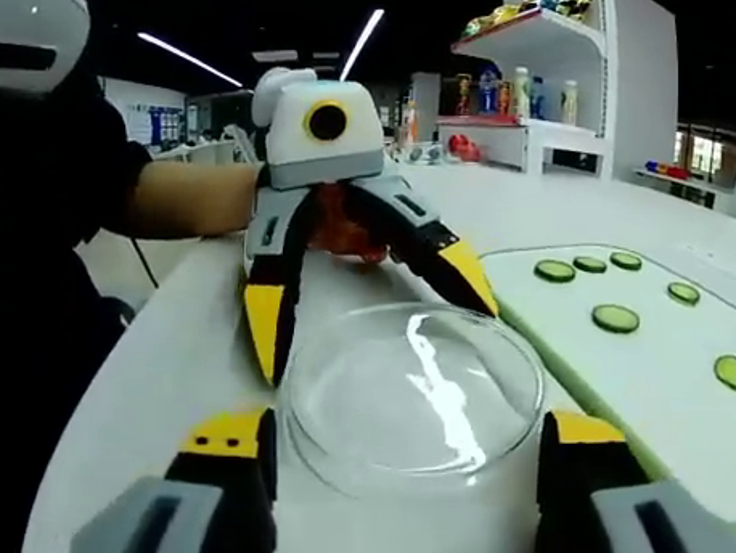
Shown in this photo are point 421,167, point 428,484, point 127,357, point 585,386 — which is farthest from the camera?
point 421,167

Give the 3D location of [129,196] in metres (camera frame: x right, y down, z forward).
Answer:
(-0.280, -0.085, 0.315)

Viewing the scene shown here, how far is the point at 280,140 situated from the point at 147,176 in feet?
0.80

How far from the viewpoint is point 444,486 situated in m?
0.10

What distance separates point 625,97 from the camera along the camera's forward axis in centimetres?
183.1

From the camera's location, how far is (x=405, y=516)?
0.09m

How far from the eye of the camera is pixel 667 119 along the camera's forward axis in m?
1.96

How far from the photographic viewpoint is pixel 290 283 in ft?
0.56

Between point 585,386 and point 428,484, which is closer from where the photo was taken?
point 428,484

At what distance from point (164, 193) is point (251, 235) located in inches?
8.63

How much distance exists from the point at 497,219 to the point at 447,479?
0.36 m

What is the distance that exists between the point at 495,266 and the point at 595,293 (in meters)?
0.08

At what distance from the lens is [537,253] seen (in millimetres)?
277

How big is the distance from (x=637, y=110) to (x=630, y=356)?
3046 millimetres

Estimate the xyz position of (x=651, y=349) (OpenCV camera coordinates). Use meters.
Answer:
(0.155, 0.045, 0.136)

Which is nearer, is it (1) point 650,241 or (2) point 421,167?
(1) point 650,241

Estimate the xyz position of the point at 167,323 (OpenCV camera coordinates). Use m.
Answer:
(-0.132, 0.033, 0.193)

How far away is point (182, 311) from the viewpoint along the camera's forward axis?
8.20 inches

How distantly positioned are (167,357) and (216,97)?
7288 mm

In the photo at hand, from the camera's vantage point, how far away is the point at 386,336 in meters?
0.18

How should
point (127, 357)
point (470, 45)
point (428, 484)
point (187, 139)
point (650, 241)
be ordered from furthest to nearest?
point (187, 139)
point (470, 45)
point (650, 241)
point (127, 357)
point (428, 484)

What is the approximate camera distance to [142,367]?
15.2 centimetres

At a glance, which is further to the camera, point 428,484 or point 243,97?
point 243,97
